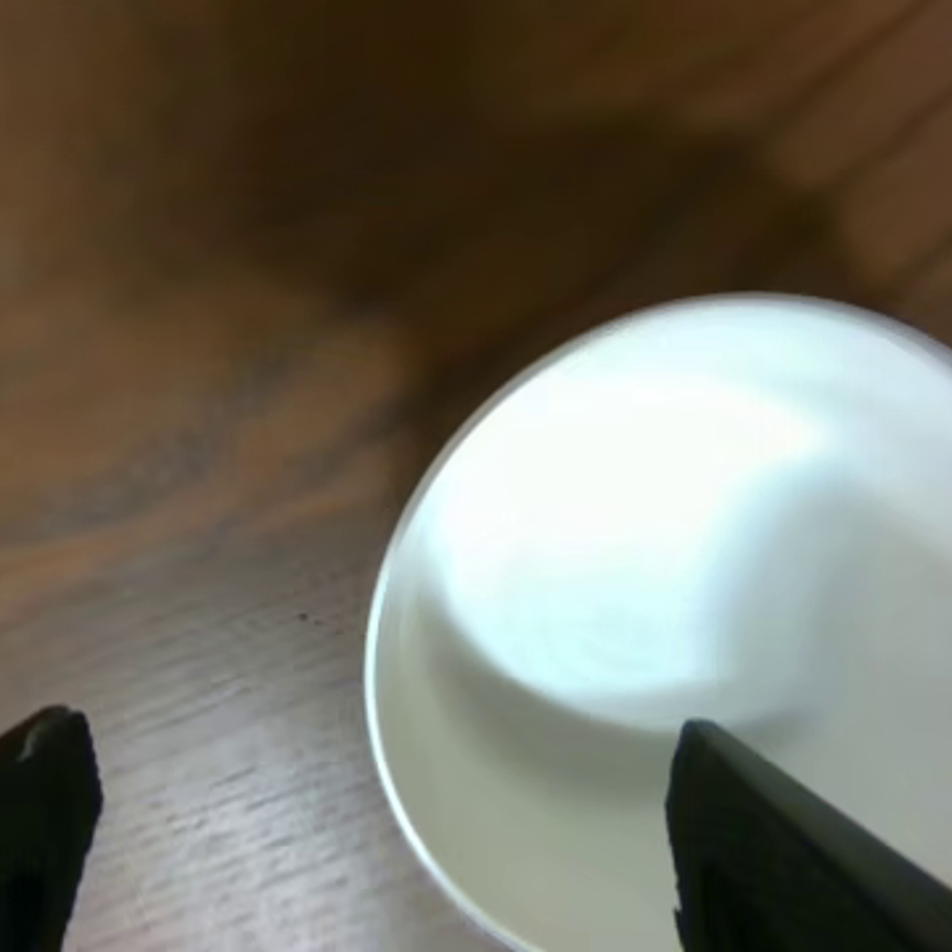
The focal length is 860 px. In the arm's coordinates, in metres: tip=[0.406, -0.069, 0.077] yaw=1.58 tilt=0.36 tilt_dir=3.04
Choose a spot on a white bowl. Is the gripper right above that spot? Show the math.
White bowl: pixel (744, 530)
Spot straight below the gripper: (355, 605)
Error right in the image ~ 0.081 m
Error up in the image ~ 0.017 m
Image right, in the arm's axes = (cos(yaw), sin(yaw)) = (cos(1.58), sin(1.58)) = (-0.009, 1.000)
Image up, in the arm's axes = (-sin(yaw), cos(yaw)) = (-1.000, -0.009)
Move = error right * image right + error up * image up = 0.081 * (-0.009, 1.000) + 0.017 * (-1.000, -0.009) = (-0.018, 0.081) m
New position = tip + move = (0.406, -0.069) + (-0.018, 0.081) = (0.388, 0.012) m
Length of the move = sqrt((-0.018)**2 + 0.081**2) = 0.083 m
Lined up (within 0.02 m)? 0.083 >= 0.02, so no
